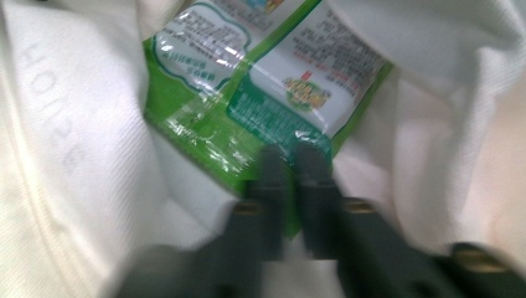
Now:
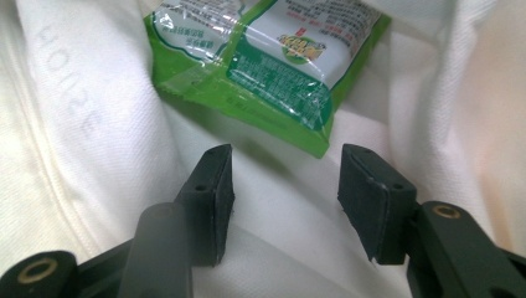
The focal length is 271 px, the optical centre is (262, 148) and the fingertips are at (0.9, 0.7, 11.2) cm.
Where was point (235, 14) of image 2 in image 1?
[240, 49]
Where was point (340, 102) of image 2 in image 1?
[340, 147]
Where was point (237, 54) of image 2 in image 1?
[239, 91]
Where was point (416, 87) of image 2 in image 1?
[425, 141]
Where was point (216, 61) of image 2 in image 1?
[216, 96]
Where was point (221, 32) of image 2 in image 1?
[224, 67]
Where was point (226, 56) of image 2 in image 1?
[227, 92]
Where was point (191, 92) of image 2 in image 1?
[188, 126]
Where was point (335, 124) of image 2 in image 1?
[334, 170]
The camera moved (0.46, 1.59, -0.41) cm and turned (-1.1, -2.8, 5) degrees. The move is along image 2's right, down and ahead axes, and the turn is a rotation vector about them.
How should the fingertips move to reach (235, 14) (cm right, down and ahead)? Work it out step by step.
In image 1: (240, 49)
Lens distortion: small
With the camera's turn undone = (240, 49) rotated by (1.1, 2.8, -5) degrees = (244, 45)
Disparity in y = 45 - 14 = 31 px
Pixels from centre = 45 - 148 = -103 px
Depth = (focal length * move down - pixels from centre * move ahead) / disparity = (271 * 1.59 - (-103) * (-0.41)) / 31 = (430.89 - 42.23) / 31 = 388.66 / 31 = 12.5 cm
Right of the camera = (x - centre x) * depth / focal length = (235 - 262) * 12.5 / 271 = -1.2 cm
Down from the camera = (y - centre y) * depth / focal length = (14 - 148) * 12.5 / 271 = -6.2 cm
Offset = (right, down, depth) - fingertips = (-1.2, -6.2, 12.5) - (0.9, 0.7, 11.2) = (-2.1, -6.9, 1.3) cm
Would closing now pinch that exact spot? no
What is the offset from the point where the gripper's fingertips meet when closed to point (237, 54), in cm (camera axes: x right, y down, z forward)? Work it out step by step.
In image 1: (239, 91)
Lens distortion: small
With the camera's turn undone = (239, 91) rotated by (1.1, 2.8, -5) degrees = (247, 87)
Disparity in y = 87 - 54 = 33 px
Pixels from centre = 87 - 148 = -61 px
Depth = (focal length * move down - pixels from centre * move ahead) / disparity = (271 * 1.59 - (-61) * (-0.41)) / 33 = (430.89 - 25.01) / 33 = 405.88 / 33 = 12.3 cm
Right of the camera = (x - centre x) * depth / focal length = (237 - 262) * 12.3 / 271 = -1.1 cm
Down from the camera = (y - centre y) * depth / focal length = (54 - 148) * 12.3 / 271 = -4.3 cm
Offset = (right, down, depth) - fingertips = (-1.1, -4.3, 12.3) - (0.9, 0.7, 11.2) = (-2.0, -5.0, 1.1) cm
Would closing now pinch that exact spot? no
